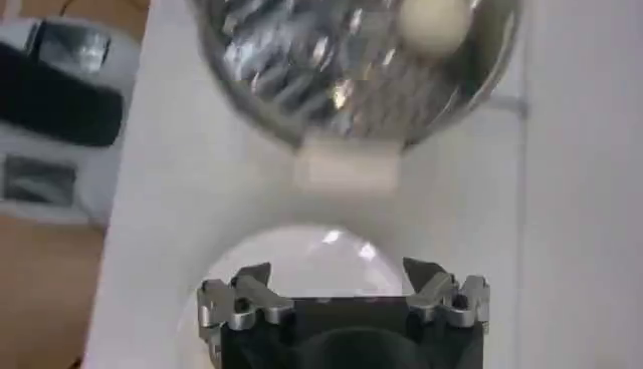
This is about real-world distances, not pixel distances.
Measured point to point, the spot at pixel (481, 40) and the spot at pixel (144, 233) are 44.9 centimetres apart.
Between the spot at pixel (551, 284) and the spot at pixel (193, 353), the nearer to the camera turns out to be the spot at pixel (193, 353).
Seen from the camera, the spot at pixel (278, 200) lies at a depth of 45.4 centimetres.
